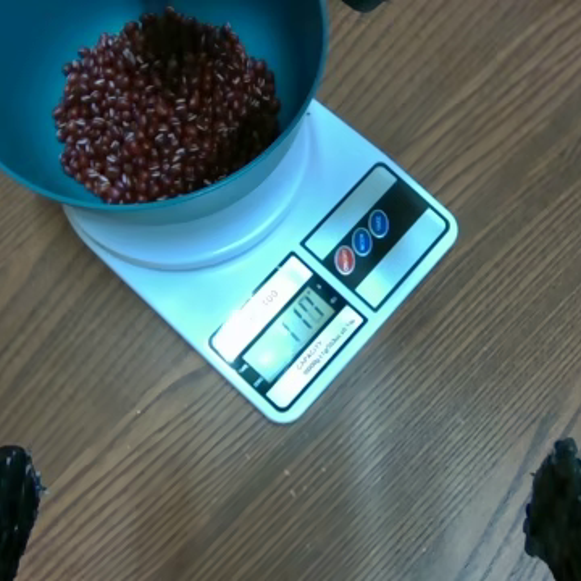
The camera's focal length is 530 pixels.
Operator: How much distance separates the camera from the scale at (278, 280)?
Robot: 282 millimetres
Operator: how much left or right till im lined up with the scale
Robot: left: 8 millimetres
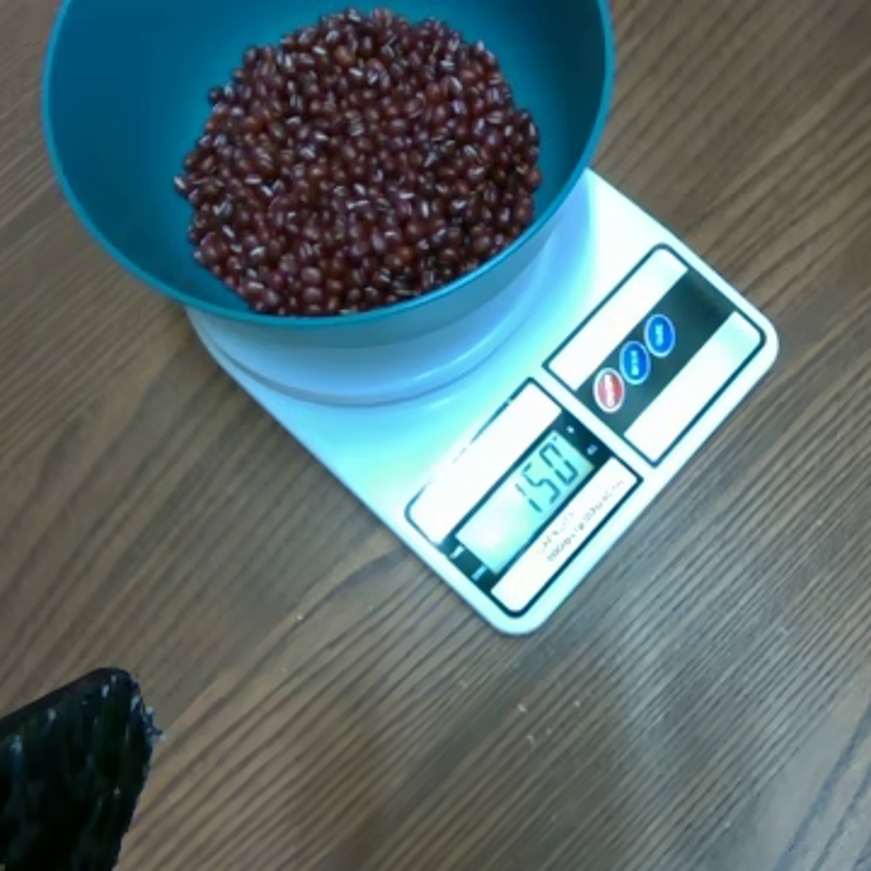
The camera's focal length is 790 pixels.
Operator: How much distance separates the camera from the scale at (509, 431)?
Robot: 282 millimetres
Operator: how much left or right till im lined up with the scale
Robot: left: 8 millimetres
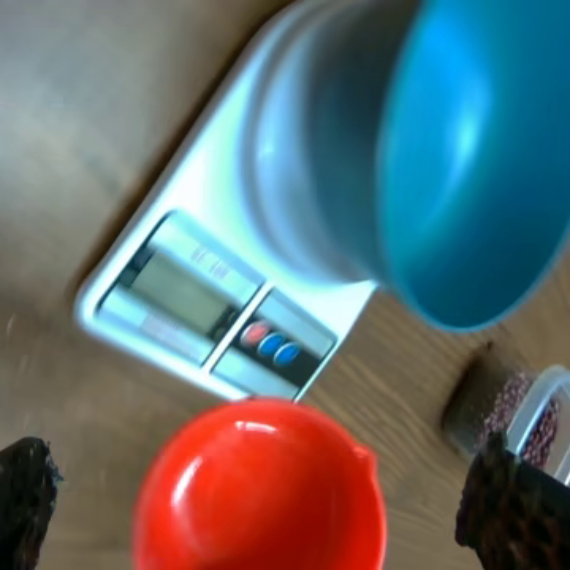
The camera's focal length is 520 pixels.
Operator: How much distance separates the camera from the blue bowl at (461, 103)?
Robot: 278 millimetres
Operator: how much left or right till im lined up with the white scale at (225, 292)
Robot: left: 20 millimetres
